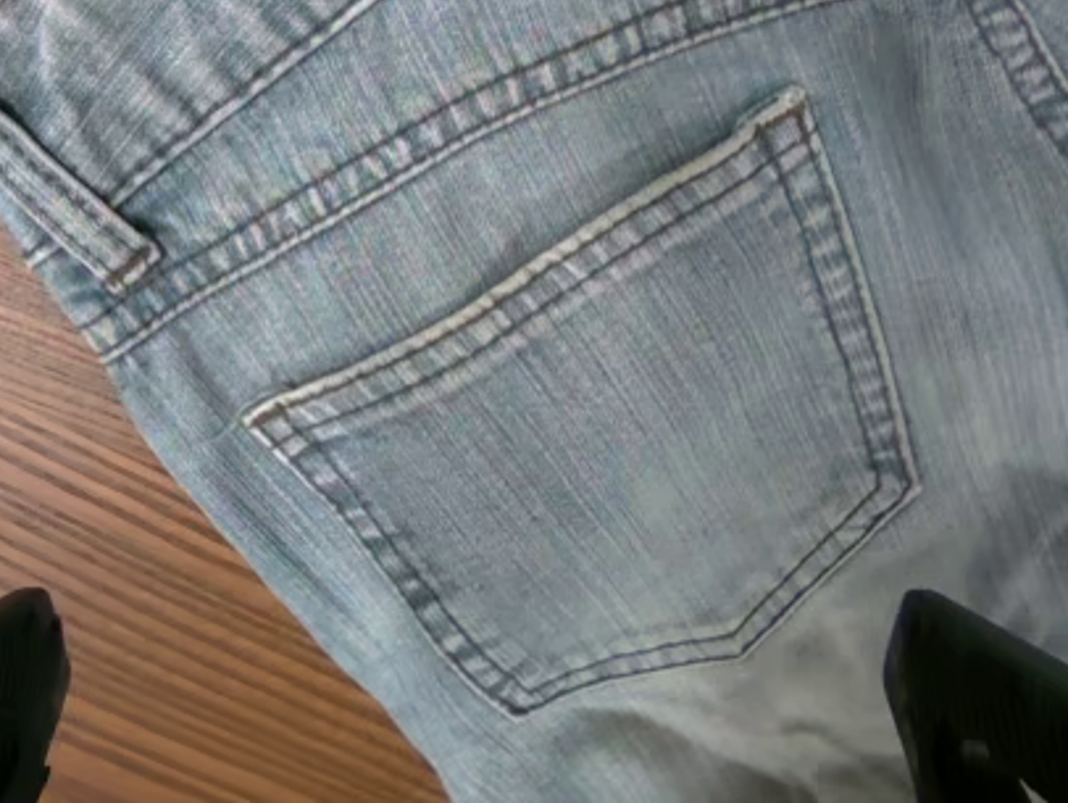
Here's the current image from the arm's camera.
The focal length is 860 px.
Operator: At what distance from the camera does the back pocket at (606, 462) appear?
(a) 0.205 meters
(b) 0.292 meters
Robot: a
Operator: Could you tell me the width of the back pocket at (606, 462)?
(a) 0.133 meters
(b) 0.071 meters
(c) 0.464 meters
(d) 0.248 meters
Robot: a
